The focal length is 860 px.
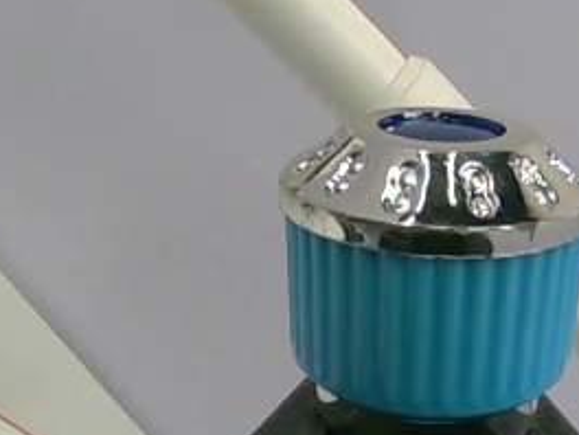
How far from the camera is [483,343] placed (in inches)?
3.66

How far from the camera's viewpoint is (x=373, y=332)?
0.095m

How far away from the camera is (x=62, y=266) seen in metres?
0.678

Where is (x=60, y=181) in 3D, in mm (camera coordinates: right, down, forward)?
(-163, -24, 665)

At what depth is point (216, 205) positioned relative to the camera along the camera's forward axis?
62.1 cm

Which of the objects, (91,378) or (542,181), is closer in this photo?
(542,181)

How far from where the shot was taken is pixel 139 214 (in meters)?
0.645

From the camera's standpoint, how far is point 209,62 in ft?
1.983

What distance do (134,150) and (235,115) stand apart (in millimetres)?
82

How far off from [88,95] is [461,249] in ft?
1.914

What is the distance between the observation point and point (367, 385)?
9.9 centimetres

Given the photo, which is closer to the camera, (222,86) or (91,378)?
(222,86)

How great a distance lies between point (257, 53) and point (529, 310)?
0.512 m

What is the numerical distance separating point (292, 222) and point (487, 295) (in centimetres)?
2.4

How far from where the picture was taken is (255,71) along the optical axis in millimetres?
592

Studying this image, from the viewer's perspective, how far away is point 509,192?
0.297 feet

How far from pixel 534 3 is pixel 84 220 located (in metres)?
0.356

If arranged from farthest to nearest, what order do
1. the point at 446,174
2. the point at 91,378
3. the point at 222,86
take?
the point at 91,378 → the point at 222,86 → the point at 446,174

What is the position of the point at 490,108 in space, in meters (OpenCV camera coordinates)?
(0.126, -0.068, 0.534)

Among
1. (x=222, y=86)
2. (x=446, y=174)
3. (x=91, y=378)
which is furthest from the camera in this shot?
(x=91, y=378)

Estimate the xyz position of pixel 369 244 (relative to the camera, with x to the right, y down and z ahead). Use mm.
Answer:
(9, 3, 91)

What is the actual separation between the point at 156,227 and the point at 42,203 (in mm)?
93
